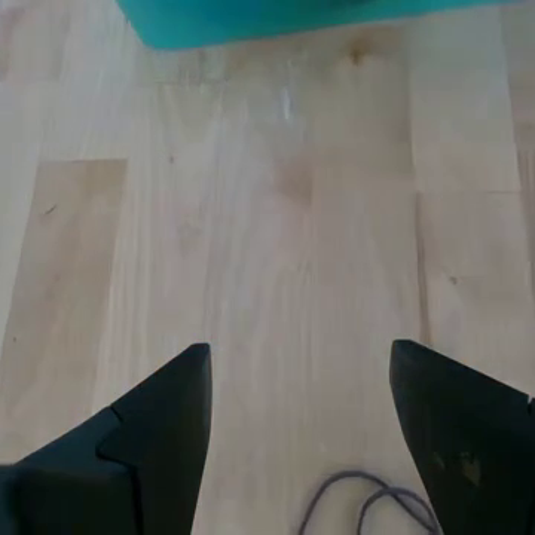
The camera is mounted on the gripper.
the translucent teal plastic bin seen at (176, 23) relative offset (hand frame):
50mm to the left, then 92mm up, then 175mm forward
